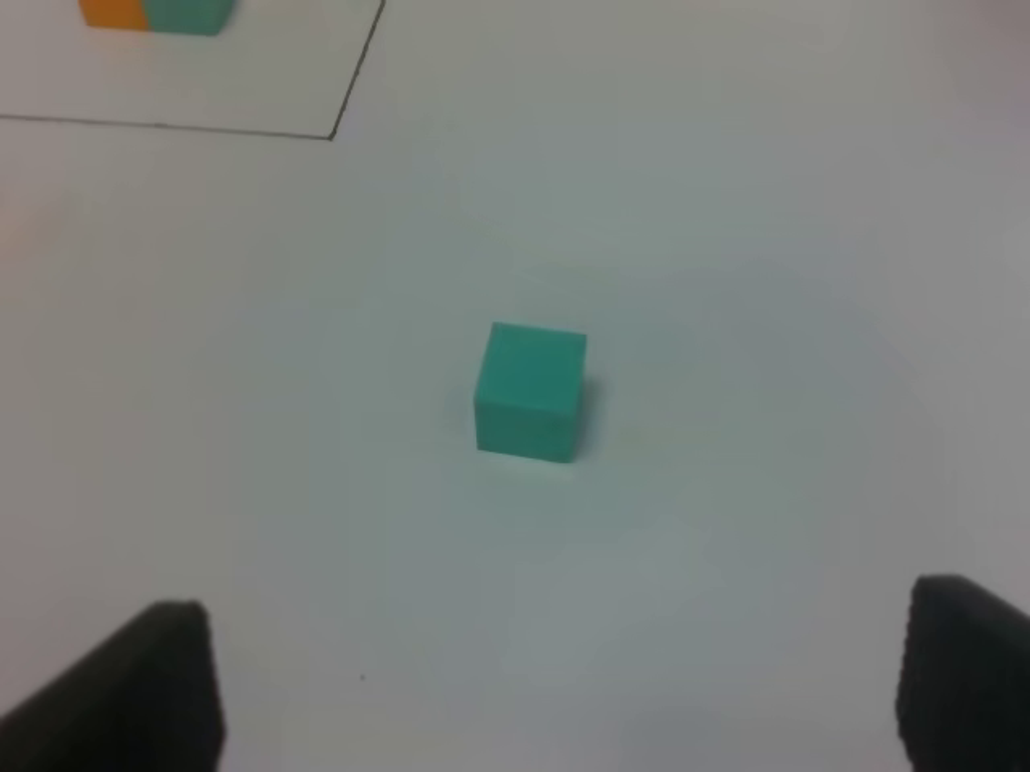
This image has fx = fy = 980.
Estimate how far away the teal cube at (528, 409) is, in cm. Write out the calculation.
Actual size ≈ 5.4 cm
Edges: (522, 456), (539, 328)
Apparent size = sqrt((539 - 522)^2 + (456 - 328)^2) = 129 px
Depth = focal length * actual size / apparent size = 980 * 5.4 / 129 = 41.0 cm
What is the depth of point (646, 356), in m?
0.452
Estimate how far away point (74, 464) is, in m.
0.414
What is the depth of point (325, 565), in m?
0.386
